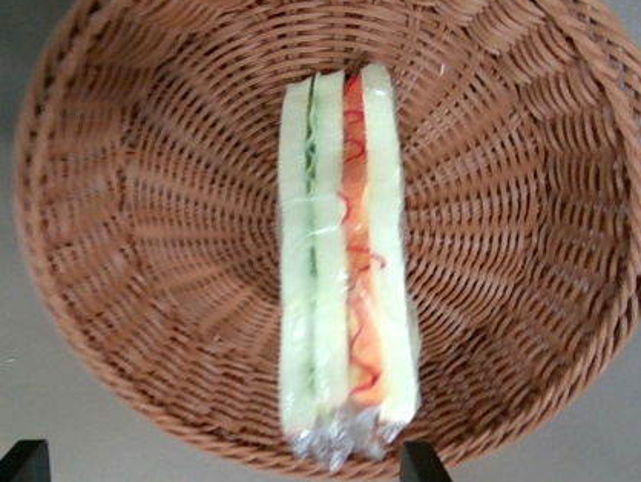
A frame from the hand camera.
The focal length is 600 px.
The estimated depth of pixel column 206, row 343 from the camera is 35.3 centimetres.
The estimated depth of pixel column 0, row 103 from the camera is 30.2 centimetres.
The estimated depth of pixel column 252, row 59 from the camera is 27.5 centimetres.
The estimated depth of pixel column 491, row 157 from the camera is 28.7 centimetres.
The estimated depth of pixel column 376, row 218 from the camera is 23.4 centimetres.
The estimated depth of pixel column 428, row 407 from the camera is 33.6 centimetres.
